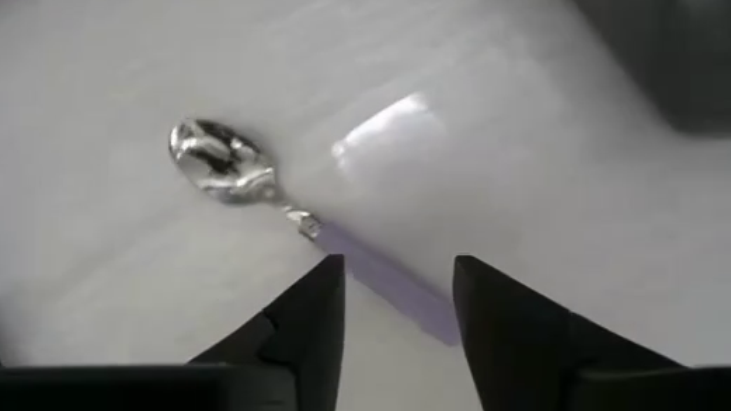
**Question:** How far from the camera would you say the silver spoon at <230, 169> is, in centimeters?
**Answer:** 20.8

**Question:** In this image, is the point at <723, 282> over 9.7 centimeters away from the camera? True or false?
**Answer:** True.

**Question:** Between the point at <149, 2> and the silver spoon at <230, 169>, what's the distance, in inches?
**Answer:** 3.9

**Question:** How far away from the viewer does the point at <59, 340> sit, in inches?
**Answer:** 9.1

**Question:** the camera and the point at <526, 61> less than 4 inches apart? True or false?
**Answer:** False.

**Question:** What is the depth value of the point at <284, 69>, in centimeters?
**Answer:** 22.0

